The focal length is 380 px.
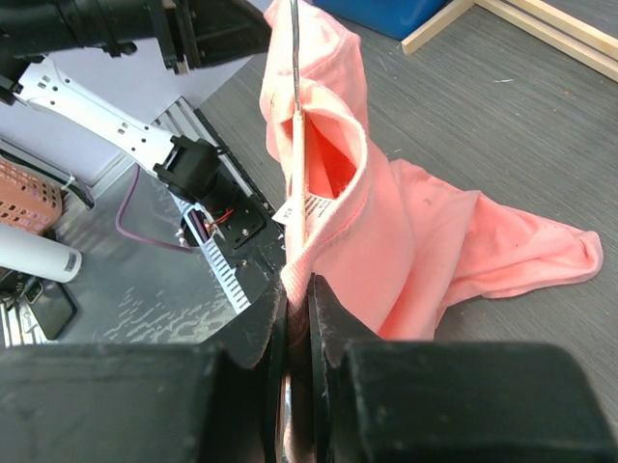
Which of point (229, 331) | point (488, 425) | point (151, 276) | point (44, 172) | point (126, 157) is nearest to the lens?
point (488, 425)

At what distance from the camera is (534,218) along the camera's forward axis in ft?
1.38

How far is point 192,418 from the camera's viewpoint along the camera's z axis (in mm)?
33

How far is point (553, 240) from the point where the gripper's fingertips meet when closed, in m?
0.37

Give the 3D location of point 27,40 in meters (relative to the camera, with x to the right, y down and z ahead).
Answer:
(-0.194, -0.137, 0.263)

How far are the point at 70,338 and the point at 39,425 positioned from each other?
792 millimetres

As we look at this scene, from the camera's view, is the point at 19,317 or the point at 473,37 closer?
the point at 473,37

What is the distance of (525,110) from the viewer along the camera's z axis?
0.51m

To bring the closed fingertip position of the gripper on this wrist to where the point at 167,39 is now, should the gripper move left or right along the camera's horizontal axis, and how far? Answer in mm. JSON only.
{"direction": "left", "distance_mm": 97}

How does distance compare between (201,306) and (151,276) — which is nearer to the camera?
(201,306)

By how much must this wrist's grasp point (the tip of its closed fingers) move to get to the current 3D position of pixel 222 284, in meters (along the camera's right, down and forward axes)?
(-0.126, 0.058, 0.449)

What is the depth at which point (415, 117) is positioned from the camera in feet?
1.87

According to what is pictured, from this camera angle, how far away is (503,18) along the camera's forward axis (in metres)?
0.57

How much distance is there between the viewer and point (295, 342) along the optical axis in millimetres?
108

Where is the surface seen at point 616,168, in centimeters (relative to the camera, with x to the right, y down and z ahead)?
(36.5, -7.9, 43.7)

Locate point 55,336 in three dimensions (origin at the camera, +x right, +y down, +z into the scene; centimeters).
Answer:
(-46.1, 18.6, 69.6)

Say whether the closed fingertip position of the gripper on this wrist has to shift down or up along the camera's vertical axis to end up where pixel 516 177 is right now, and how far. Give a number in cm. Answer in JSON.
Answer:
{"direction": "up", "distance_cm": 9.3}

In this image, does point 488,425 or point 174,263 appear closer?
point 488,425

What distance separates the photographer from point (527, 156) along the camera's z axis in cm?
48.2

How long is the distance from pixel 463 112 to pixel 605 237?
24.2 cm

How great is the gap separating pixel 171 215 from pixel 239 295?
0.23 m

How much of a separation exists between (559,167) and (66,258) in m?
0.82

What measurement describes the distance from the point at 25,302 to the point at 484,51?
0.95 m

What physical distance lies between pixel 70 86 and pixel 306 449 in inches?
20.78

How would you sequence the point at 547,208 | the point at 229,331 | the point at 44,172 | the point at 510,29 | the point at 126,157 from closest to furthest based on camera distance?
the point at 229,331 → the point at 547,208 → the point at 510,29 → the point at 44,172 → the point at 126,157

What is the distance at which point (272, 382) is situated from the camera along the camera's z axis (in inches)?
2.80

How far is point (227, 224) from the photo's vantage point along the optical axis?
0.63 m
